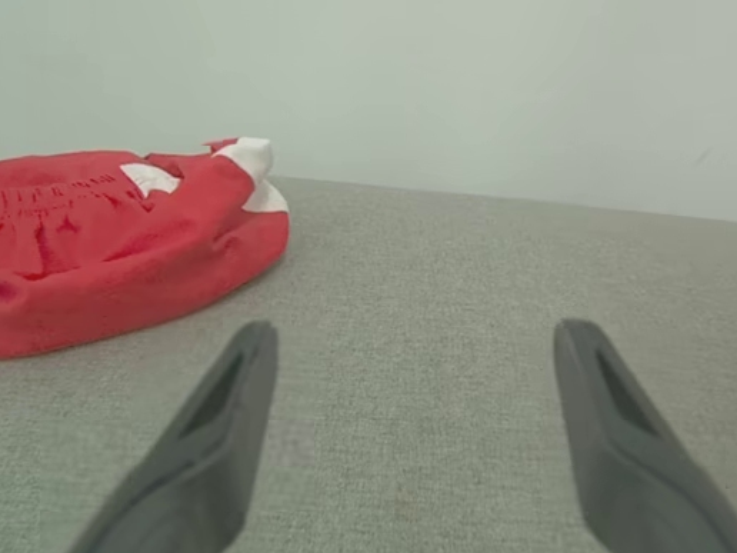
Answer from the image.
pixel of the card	No card in view.
direct distance the spot at pixel (300, 182)–the crumpled garment at (27, 245)	0.223 metres.
